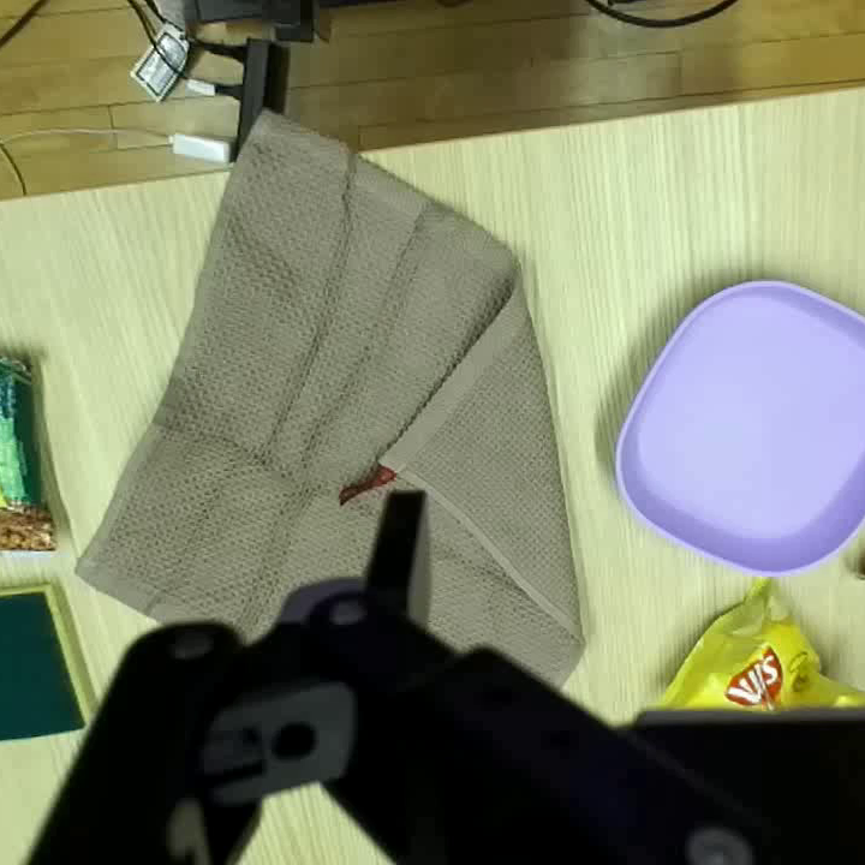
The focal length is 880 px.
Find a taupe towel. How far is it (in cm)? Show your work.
Pixel: (356, 370)
Opposite edges: (181, 353), (562, 501)
Apparent size = √((562 − 181)² + (501 − 353)²) = 409 px
True size ≈ 26.5 cm
Depth = focal length × true size / apparent size = 880 × 26.5 / 409 = 57.0 cm
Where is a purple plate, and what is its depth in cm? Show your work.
Pixel: (777, 410)
Opposite edges: (708, 555), (834, 302)
Apparent size = √((834 − 708)² + (555 − 302)²) = 283 px
True size ≈ 18.7 cm
Depth = focal length × true size / apparent size = 880 × 18.7 / 283 = 58.1 cm
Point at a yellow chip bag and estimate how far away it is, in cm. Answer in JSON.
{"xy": [751, 664], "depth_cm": 59.7}
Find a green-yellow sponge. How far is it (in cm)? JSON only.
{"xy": [15, 652], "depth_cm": 60.1}
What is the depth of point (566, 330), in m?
0.569
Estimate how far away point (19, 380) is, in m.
0.541
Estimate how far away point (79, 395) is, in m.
0.564
